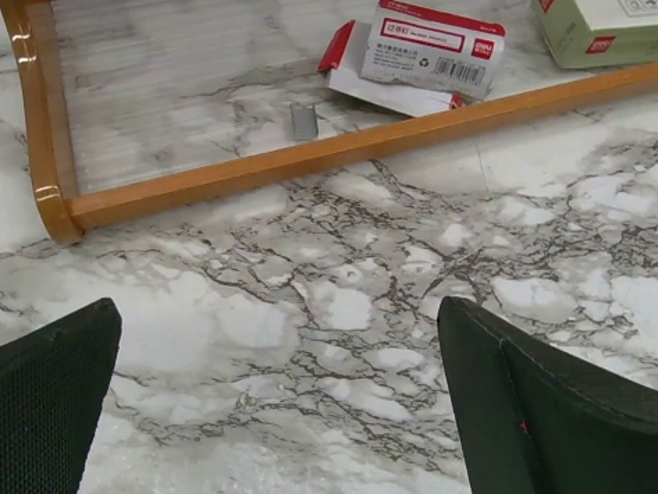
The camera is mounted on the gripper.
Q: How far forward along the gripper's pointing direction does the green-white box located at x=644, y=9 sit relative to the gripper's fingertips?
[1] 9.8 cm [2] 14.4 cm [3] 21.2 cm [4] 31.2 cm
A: [3]
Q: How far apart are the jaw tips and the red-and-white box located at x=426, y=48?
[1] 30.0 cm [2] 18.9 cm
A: [2]
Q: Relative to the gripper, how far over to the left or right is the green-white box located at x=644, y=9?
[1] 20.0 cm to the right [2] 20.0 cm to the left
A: [1]
